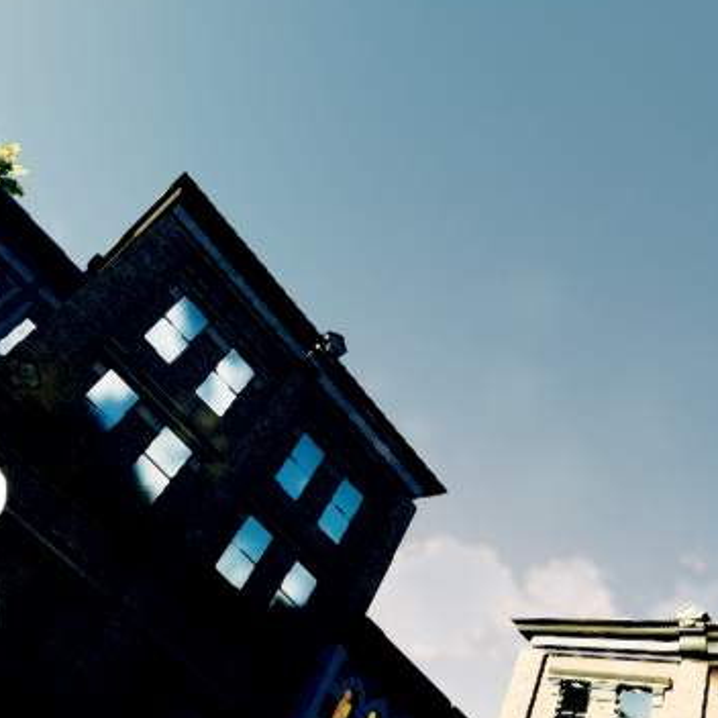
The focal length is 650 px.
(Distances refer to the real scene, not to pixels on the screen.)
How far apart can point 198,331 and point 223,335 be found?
25.0 inches

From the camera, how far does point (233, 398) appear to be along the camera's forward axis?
16495 millimetres

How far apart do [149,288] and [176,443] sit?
382 cm

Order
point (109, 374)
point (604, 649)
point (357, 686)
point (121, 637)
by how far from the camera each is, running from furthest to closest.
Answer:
point (604, 649)
point (357, 686)
point (109, 374)
point (121, 637)

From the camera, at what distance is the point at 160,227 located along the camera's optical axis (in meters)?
16.0

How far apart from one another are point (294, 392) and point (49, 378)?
655cm

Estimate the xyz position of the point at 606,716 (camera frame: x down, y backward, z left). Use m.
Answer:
(10.53, -19.07, -7.17)

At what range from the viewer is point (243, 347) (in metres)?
16.9

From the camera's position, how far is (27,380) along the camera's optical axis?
12.1m

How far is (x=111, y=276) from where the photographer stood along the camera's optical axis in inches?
577

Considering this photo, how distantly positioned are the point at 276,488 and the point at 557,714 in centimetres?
1187

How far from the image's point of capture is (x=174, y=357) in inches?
615

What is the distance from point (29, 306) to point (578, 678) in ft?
65.3

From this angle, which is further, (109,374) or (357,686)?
(357,686)

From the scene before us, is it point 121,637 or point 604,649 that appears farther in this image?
point 604,649

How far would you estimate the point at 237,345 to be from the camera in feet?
55.5

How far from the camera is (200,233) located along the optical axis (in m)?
16.9

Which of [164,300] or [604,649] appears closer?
[164,300]

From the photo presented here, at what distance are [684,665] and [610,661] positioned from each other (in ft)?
7.23

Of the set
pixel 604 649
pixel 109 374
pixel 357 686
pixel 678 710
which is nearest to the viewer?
pixel 109 374

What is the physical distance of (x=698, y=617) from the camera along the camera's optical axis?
19.2 m

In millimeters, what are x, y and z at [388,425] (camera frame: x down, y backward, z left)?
(1995, -19318, -764)

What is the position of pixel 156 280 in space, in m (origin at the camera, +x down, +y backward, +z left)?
(-1.90, -15.78, 5.03)
